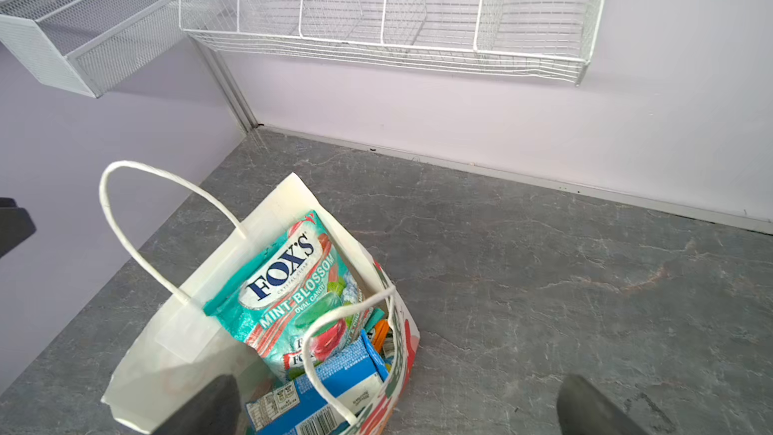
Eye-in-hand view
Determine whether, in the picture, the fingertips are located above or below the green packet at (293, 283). below
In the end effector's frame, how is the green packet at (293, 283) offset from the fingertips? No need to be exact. 9 cm to the left, then 12 cm down, then 19 cm forward
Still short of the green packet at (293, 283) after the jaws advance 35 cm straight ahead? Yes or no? no
